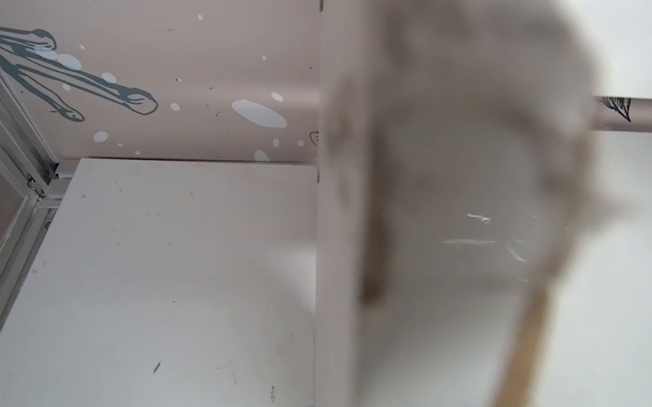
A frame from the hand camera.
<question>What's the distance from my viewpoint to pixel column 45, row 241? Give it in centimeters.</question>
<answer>43.1</answer>
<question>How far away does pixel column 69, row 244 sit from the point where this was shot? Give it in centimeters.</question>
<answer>42.9</answer>
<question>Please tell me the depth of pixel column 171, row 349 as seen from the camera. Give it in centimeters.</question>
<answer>36.8</answer>
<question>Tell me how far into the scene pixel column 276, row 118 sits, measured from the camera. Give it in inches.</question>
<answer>19.2</answer>
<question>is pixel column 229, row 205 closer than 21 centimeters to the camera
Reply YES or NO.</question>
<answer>NO</answer>
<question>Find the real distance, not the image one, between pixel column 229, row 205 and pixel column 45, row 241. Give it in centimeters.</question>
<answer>18.2</answer>
